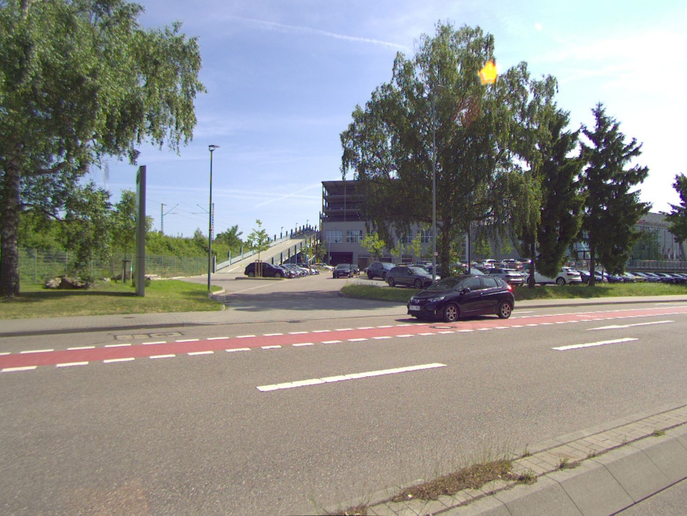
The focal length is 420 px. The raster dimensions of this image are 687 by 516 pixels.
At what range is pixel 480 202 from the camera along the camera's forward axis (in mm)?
24438

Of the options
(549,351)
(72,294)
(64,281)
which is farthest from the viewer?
(64,281)

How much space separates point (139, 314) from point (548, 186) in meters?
23.6

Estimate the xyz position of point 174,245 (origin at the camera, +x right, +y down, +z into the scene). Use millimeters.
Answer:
(-24770, -1745, 61810)

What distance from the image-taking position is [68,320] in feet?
38.7

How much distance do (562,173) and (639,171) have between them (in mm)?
9580

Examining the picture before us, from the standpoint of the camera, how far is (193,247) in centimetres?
6780

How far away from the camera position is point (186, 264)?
5409 centimetres

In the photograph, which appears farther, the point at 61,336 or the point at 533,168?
the point at 533,168

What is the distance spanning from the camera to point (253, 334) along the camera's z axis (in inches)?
395

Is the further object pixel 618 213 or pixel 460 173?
pixel 618 213

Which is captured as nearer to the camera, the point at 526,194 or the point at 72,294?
the point at 72,294

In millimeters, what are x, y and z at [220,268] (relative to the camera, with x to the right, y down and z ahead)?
(-15718, 1234, 53615)

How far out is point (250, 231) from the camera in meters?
42.4

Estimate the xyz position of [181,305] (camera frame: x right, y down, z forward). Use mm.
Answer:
(-5829, 1665, 15157)

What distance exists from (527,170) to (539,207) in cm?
245

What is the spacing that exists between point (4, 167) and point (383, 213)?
17035mm

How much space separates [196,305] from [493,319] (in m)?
10.3

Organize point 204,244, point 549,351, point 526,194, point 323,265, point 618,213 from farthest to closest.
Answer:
1. point 323,265
2. point 204,244
3. point 618,213
4. point 526,194
5. point 549,351

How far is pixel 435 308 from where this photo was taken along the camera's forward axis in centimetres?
1443

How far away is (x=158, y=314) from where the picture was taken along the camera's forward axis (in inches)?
528

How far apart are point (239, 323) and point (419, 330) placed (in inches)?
211

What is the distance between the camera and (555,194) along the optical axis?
2643 cm
